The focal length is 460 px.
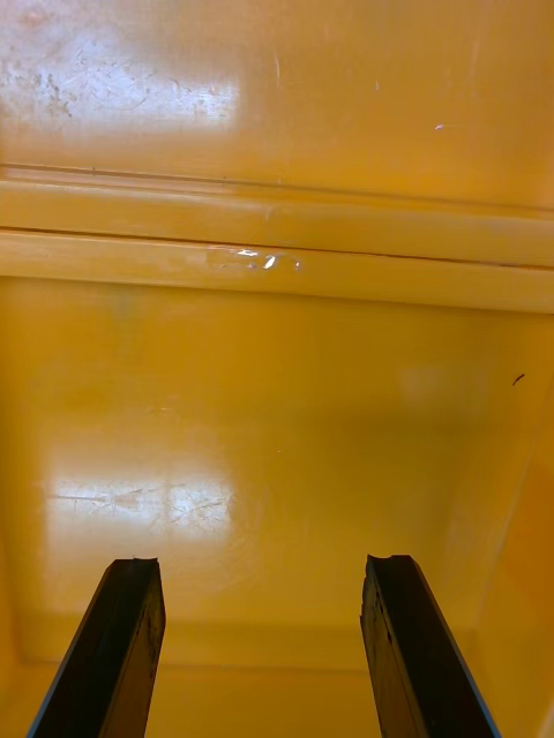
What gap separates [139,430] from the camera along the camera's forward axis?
242 millimetres

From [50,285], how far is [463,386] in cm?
21.3

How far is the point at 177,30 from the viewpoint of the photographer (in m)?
0.18

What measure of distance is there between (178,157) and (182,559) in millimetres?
222

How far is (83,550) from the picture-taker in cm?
26.8

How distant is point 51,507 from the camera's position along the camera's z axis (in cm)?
25.7

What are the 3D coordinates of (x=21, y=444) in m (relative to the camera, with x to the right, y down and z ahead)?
(-0.132, 0.047, 0.243)

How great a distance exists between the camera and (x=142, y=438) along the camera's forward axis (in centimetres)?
24.3

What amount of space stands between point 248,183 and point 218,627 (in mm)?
268

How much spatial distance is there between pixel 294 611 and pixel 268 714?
0.07 metres

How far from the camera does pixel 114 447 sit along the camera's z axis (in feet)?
0.80

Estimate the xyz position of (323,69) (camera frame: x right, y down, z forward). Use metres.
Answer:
(0.024, -0.120, 0.187)

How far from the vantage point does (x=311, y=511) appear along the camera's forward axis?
0.26 metres

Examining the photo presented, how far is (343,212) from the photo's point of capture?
5.75 inches

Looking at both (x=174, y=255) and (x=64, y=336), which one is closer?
(x=174, y=255)

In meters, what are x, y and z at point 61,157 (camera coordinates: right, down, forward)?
(-0.090, -0.088, 0.197)

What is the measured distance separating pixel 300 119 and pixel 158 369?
134 mm

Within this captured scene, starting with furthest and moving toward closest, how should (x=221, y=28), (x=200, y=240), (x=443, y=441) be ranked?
1. (x=443, y=441)
2. (x=221, y=28)
3. (x=200, y=240)

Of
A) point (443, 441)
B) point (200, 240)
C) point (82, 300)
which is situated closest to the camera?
point (200, 240)

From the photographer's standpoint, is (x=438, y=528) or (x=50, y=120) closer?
(x=50, y=120)

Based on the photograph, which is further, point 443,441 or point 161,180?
point 443,441

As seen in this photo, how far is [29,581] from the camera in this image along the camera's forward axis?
10.85 inches

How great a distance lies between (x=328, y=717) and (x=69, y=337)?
0.29 m
